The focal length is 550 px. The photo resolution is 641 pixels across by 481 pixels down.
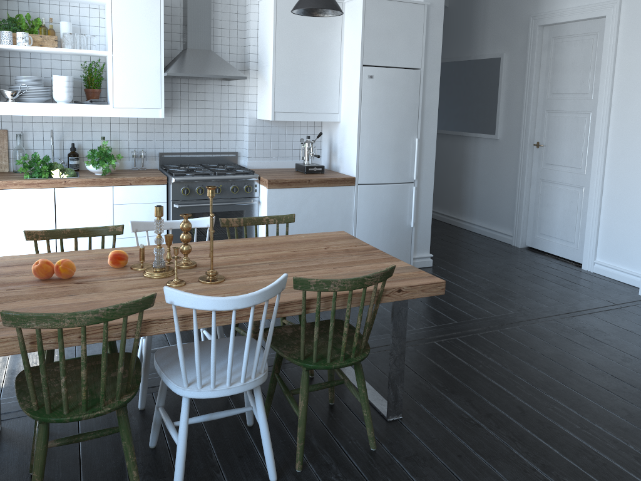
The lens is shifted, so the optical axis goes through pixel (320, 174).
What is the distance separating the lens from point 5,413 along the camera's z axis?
258 cm

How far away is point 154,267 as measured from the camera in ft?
7.97

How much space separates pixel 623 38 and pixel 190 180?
3911mm

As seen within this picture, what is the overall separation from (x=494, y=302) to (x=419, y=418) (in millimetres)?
1854

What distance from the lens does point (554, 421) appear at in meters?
2.67

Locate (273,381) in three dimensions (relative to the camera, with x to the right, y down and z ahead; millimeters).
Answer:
(-215, 952, 2544)

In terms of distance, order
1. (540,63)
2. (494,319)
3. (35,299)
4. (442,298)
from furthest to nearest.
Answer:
(540,63), (442,298), (494,319), (35,299)

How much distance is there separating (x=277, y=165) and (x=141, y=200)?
131 cm

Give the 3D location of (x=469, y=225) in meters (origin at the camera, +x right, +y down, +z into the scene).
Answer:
(1.82, 0.62, 6.75)

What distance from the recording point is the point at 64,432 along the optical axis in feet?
8.05

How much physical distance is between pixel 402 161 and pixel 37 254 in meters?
3.03

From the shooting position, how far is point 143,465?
2245 mm

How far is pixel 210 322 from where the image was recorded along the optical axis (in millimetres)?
2030

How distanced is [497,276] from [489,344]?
1.53m

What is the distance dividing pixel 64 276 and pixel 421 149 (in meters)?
3.38

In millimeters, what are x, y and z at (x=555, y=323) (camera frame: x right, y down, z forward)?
(1660, 1050, 3892)

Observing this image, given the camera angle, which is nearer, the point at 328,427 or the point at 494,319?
the point at 328,427

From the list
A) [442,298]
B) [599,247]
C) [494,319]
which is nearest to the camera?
[494,319]

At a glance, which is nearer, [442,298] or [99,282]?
[99,282]

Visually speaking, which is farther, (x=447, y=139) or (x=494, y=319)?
(x=447, y=139)

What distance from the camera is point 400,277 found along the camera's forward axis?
250 cm

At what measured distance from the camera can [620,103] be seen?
4882 mm

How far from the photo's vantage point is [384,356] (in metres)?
3.30
